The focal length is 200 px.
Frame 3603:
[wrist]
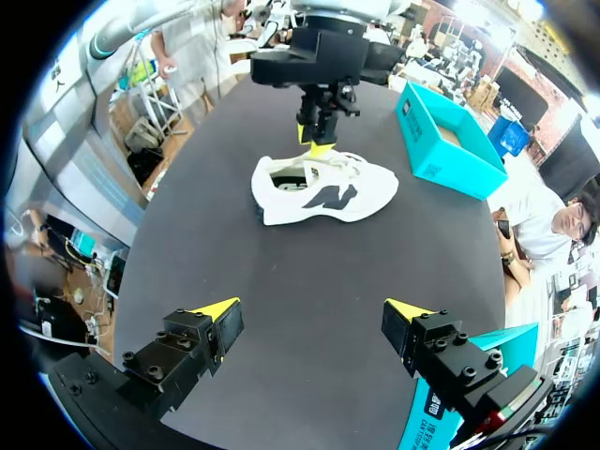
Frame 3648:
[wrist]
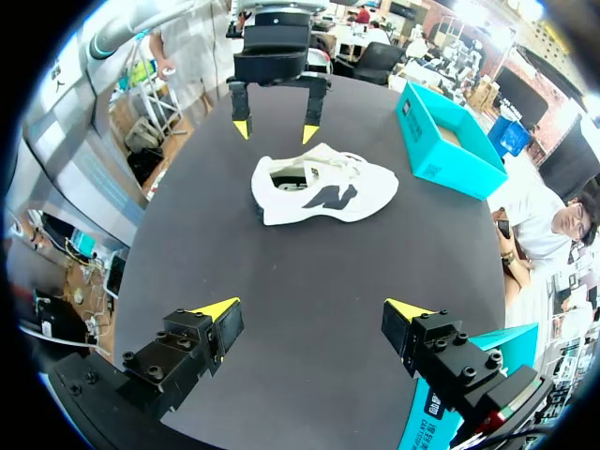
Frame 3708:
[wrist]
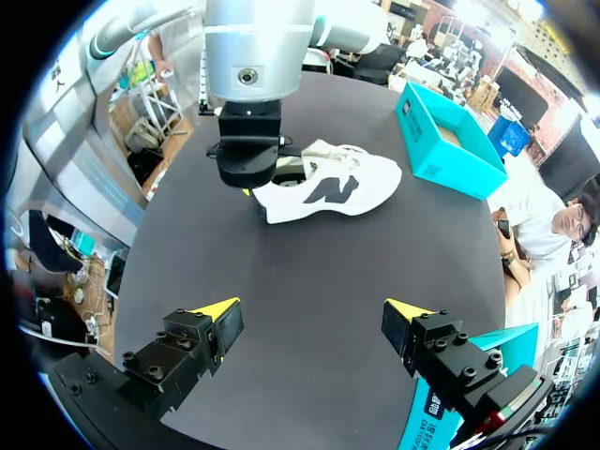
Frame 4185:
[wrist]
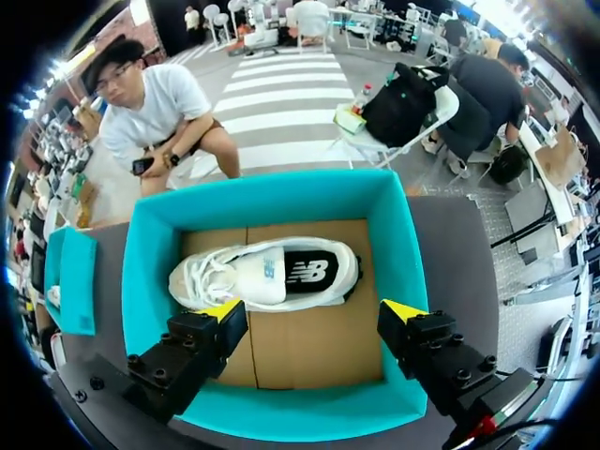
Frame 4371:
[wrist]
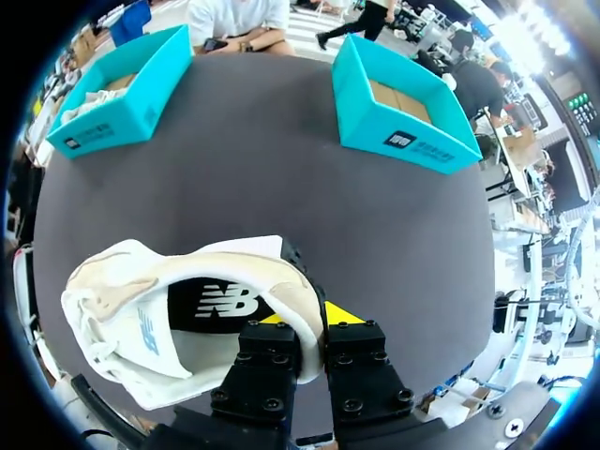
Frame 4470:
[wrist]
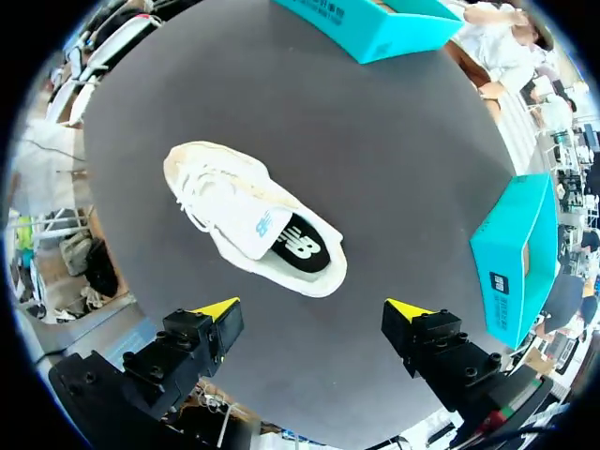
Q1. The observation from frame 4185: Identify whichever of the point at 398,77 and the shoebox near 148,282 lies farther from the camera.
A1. point at 398,77

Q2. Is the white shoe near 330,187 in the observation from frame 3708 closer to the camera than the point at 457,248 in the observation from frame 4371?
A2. yes

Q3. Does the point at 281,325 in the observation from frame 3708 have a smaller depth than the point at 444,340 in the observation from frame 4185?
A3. no

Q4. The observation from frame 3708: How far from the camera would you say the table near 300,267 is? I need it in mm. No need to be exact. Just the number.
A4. 336

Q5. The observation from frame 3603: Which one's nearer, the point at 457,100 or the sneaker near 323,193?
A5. sneaker near 323,193

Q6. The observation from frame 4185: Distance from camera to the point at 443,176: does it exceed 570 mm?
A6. yes

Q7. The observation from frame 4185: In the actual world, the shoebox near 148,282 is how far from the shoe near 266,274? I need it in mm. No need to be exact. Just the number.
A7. 203

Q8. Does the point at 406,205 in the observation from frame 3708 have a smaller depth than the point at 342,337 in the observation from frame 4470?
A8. no

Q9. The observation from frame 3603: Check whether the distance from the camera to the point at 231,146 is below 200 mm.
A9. no

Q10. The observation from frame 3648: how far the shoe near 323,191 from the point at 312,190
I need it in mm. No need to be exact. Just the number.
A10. 20

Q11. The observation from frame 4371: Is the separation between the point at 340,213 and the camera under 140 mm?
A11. no

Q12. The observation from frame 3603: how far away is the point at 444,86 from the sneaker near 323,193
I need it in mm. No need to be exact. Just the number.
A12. 4461

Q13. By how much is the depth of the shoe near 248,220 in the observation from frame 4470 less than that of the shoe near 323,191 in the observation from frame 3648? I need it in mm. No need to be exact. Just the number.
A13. 125

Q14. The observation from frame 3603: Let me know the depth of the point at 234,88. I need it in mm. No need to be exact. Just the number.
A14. 588

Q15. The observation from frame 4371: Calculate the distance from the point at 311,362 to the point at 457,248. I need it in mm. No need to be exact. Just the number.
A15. 542

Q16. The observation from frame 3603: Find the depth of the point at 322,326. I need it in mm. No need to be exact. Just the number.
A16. 297

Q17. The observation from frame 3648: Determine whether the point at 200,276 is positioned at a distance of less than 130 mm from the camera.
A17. no

